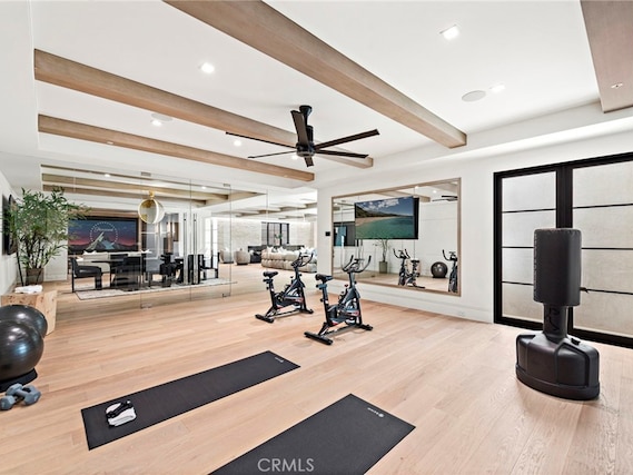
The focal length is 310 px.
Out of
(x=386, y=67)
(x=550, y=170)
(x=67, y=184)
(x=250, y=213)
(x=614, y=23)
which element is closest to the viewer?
(x=614, y=23)

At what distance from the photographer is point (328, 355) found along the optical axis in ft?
11.4

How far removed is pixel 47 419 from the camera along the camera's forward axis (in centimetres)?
226

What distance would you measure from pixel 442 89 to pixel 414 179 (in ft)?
8.89

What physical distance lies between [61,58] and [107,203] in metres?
3.75

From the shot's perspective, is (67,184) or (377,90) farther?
(67,184)

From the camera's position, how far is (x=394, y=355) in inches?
137

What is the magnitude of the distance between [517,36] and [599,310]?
3.61m

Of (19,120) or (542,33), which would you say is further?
(19,120)

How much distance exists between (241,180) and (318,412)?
518 centimetres

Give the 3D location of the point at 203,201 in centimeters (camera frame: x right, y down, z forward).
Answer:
(-251, -78, 691)

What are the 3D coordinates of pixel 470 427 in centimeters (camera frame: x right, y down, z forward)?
(108, 133, 217)

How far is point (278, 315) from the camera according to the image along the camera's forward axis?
522 cm

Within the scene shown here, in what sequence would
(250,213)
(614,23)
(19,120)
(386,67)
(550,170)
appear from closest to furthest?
(614,23)
(386,67)
(19,120)
(550,170)
(250,213)

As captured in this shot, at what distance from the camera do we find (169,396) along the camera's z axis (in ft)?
8.53

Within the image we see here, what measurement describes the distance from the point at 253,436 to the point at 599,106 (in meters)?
4.74

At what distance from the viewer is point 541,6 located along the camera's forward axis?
2.06m

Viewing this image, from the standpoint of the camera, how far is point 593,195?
4.00 meters

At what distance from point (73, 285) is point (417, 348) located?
267 inches

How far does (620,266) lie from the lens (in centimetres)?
382

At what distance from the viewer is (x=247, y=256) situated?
11.4 metres

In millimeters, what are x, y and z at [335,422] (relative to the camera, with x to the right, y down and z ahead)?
(137, 1327, 2230)

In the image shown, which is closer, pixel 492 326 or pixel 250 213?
pixel 492 326
